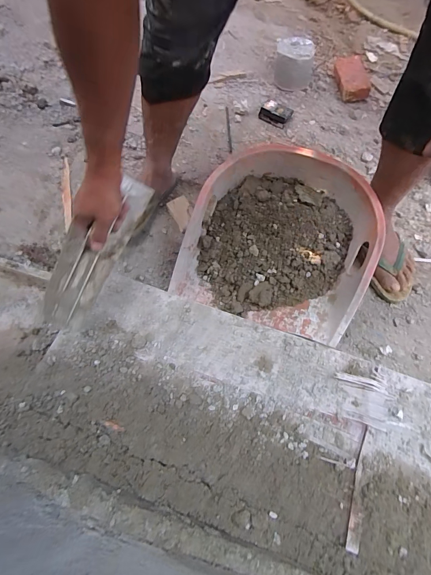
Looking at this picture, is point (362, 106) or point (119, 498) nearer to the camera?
point (119, 498)

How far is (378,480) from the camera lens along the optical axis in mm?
548

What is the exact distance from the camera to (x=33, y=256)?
79.7 cm

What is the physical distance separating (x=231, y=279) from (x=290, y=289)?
13.4cm

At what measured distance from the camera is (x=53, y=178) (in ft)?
2.92

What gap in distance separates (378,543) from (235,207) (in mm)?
683

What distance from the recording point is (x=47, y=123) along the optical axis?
0.97 m

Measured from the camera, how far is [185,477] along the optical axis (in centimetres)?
55.3

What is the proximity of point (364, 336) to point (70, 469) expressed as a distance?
624mm

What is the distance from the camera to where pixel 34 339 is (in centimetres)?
68.9

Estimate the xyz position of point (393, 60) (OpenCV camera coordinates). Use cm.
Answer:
(60.8, -77.7, 110.2)

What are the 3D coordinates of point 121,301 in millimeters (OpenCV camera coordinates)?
(-203, 30, 709)

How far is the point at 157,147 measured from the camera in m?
0.71

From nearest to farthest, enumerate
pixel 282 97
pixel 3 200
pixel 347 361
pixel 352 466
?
pixel 352 466 → pixel 347 361 → pixel 3 200 → pixel 282 97

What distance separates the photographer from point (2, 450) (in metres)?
0.56

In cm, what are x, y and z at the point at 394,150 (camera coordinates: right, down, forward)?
(36.3, -27.8, 65.5)

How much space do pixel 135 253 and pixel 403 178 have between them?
0.60 m

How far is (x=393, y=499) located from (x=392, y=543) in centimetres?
5.9

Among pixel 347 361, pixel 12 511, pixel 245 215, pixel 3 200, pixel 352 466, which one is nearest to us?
pixel 12 511

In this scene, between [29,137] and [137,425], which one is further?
[29,137]

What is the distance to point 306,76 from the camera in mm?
1049

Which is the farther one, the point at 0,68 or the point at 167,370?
the point at 0,68

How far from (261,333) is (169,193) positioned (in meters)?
0.45
